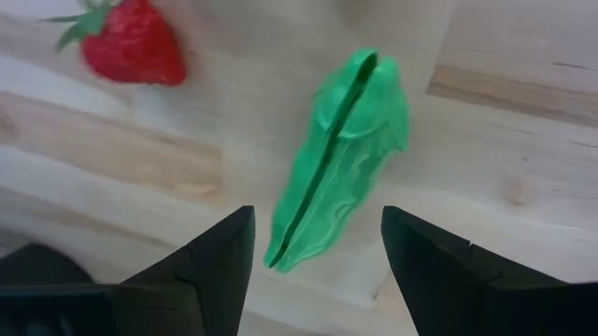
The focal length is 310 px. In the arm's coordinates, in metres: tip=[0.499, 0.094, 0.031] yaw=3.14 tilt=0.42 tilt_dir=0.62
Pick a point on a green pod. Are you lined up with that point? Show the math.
Green pod: pixel (338, 194)
Where the gripper would land: (329, 216)
Offset right in the picture ≈ 0.002 m
Offset up in the picture ≈ 0.010 m
Picture right, in the arm's axes = (cos(yaw), sin(yaw)) = (cos(3.14), sin(3.14)) = (-1.000, 0.002)
Picture up, in the arm's axes = (-sin(yaw), cos(yaw)) = (-0.002, -1.000)
Move = offset right × picture right + offset up × picture up = 0.002 × (-1.000, 0.002) + 0.010 × (-0.002, -1.000) = (-0.002, -0.010) m
Goal = tip + move = (0.499, 0.094) + (-0.002, -0.010) = (0.497, 0.084) m
Distance to move = √((-0.002)² + (-0.010)²) = 0.010 m
Lined up (within 0.02 m)? 0.010 < 0.02, so yes
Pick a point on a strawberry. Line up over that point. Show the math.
Strawberry: pixel (131, 47)
Where the gripper would land: (329, 216)
Offset right in the picture ≈ -0.075 m
Offset up in the picture ≈ 0.053 m
Picture right, in the arm's axes = (cos(yaw), sin(yaw)) = (cos(3.14), sin(3.14)) = (-1.000, 0.002)
Picture up, in the arm's axes = (-sin(yaw), cos(yaw)) = (-0.002, -1.000)
Move = offset right × picture right + offset up × picture up = -0.075 × (-1.000, 0.002) + 0.053 × (-0.002, -1.000) = (0.075, -0.053) m
Goal = tip + move = (0.499, 0.094) + (0.075, -0.053) = (0.574, 0.041) m
Distance to move = √(0.075² + (-0.053)²) = 0.092 m
Lined up before the move (within 0.02 m)? 0.092 ≥ 0.02, so no
